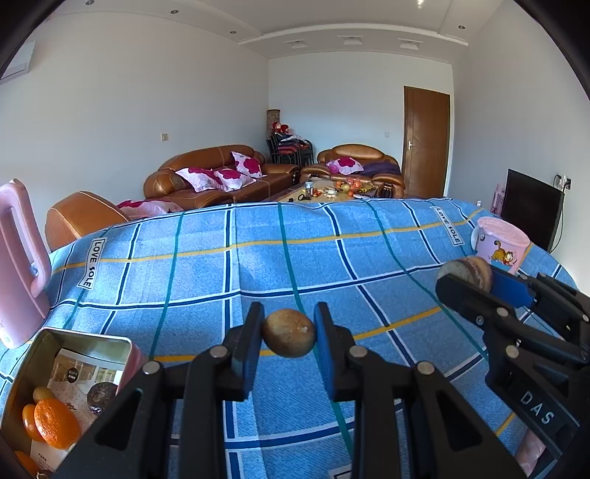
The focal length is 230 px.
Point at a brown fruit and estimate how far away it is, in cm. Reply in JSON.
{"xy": [287, 331], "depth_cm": 10.1}
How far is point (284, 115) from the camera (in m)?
3.811
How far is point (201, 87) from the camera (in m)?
2.293
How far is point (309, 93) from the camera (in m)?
3.456
